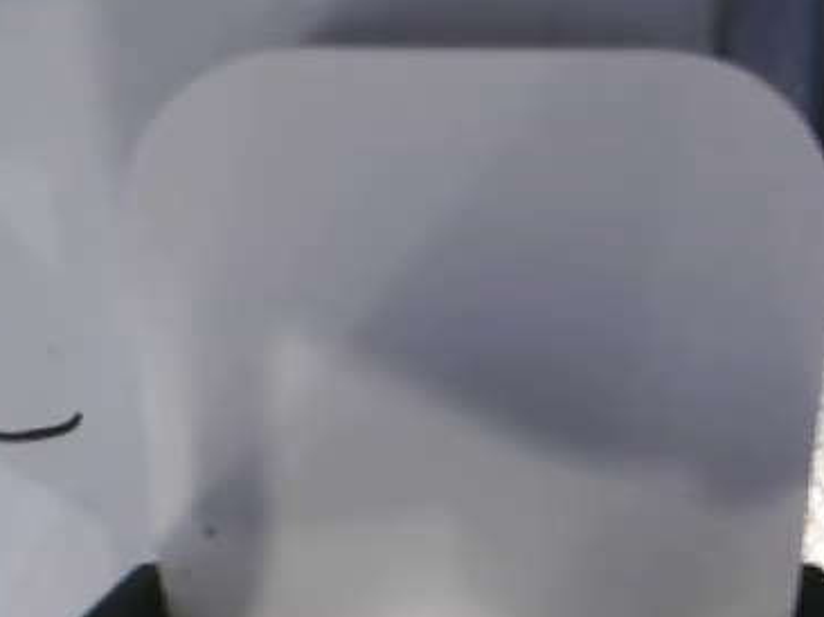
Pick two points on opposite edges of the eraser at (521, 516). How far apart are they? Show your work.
Actual span ≈ 5.9 cm
Endpoints: (174, 516), (800, 516)
Apparent span = 800 − 174 = 626 px
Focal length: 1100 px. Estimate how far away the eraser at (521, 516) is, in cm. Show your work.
Depth = focal length × actual span / apparent span = 1100 × 5.9 / 626 = 10.4 cm
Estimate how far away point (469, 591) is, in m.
0.105
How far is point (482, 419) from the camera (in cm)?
10.0
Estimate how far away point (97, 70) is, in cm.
11.8
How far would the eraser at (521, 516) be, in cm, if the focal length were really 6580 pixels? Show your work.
Depth = focal length × actual span / apparent span = 6580 × 5.9 / 626 = 62.0 cm
